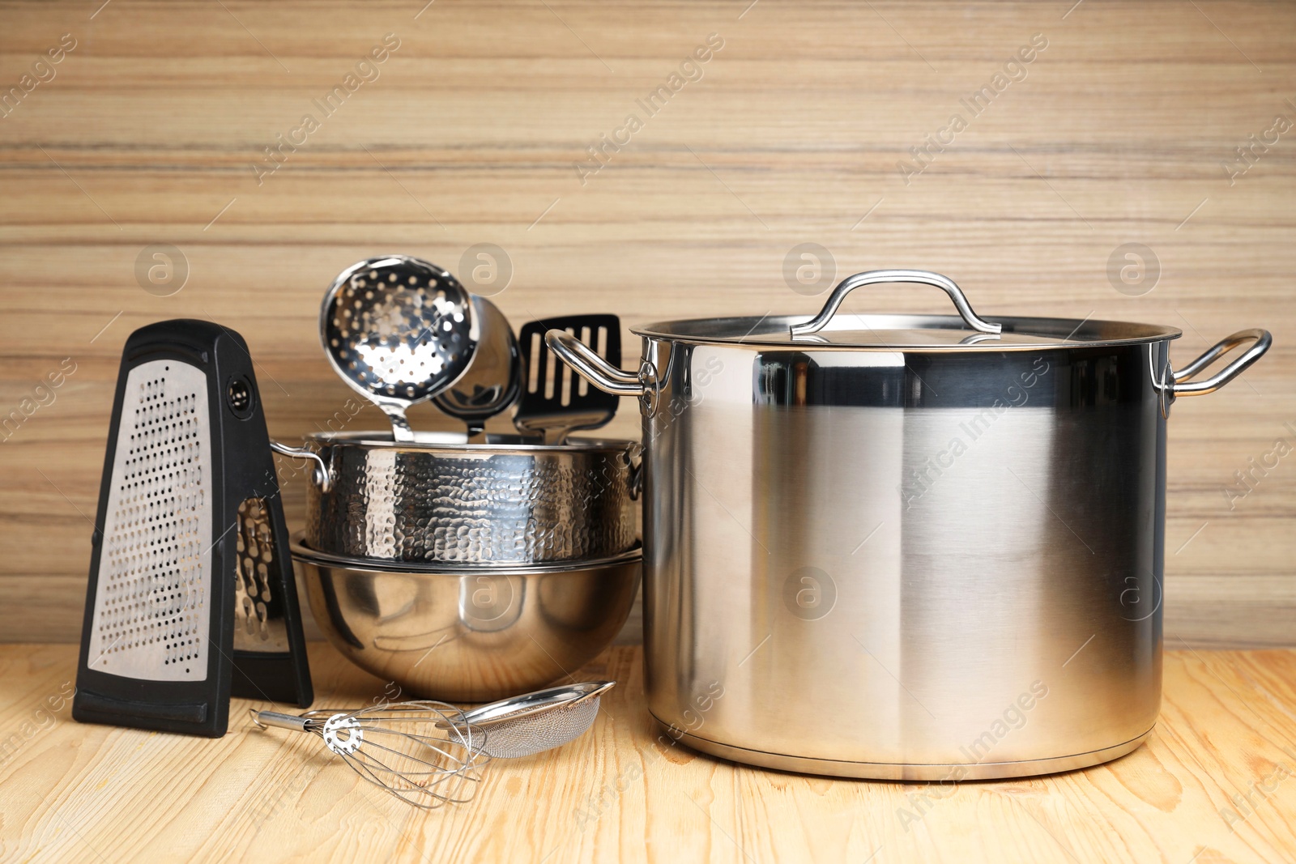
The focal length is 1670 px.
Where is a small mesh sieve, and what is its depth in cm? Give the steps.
Location: (538, 719)
Edge pixels: (485, 734), (615, 684)
Span in the image = sqrt((615 - 485)^2 + (734 - 684)^2) = 139 px
Real span ≈ 7.8 cm
Depth = focal length * real span / span in the image = 1670 * 7.8 / 139 = 93.7 cm
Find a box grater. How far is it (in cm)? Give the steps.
Location: (189, 546)
Edge pixels: (189, 320), (189, 732)
Span in the image = 732 - 320 = 412 px
Real span ≈ 24.3 cm
Depth = focal length * real span / span in the image = 1670 * 24.3 / 412 = 98.5 cm
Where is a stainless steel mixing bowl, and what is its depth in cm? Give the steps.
Location: (466, 619)
Edge pixels: (314, 615), (622, 622)
Span in the image = sqrt((622 - 314)^2 + (622 - 615)^2) = 308 px
Real span ≈ 18.4 cm
Depth = focal length * real span / span in the image = 1670 * 18.4 / 308 = 99.8 cm
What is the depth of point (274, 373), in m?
1.171
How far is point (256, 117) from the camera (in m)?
1.162
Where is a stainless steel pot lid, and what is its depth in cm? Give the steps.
Location: (909, 324)
Edge pixels: (633, 328), (1181, 332)
Span in the image = sqrt((1181 - 633)^2 + (332 - 328)^2) = 548 px
Real span ≈ 33.0 cm
Depth = focal length * real span / span in the image = 1670 * 33.0 / 548 = 100.6 cm
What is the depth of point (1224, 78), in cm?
114.2
